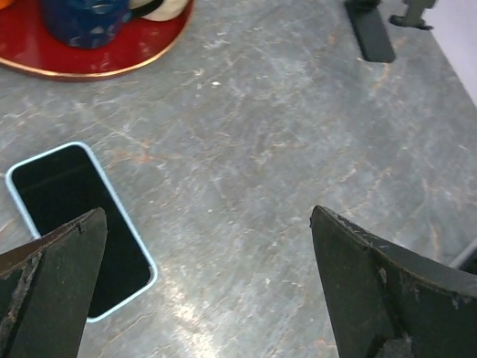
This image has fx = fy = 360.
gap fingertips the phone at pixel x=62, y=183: 21.1 centimeters
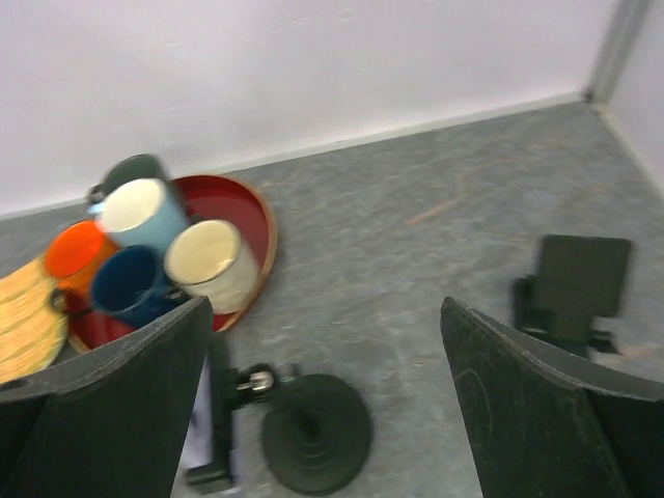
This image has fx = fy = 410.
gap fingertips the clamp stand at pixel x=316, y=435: 28.6 centimeters
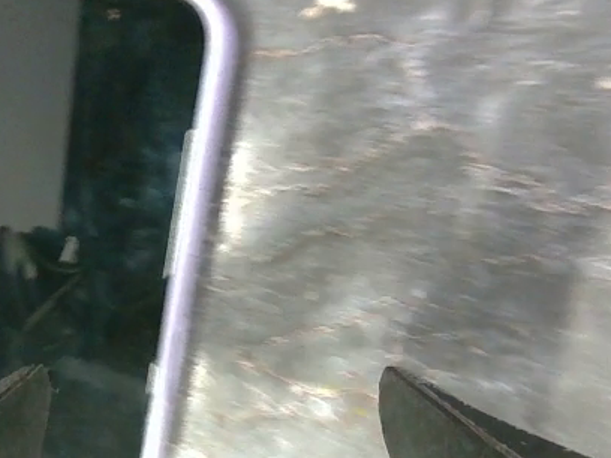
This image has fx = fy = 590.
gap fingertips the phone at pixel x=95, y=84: 8.3 centimeters
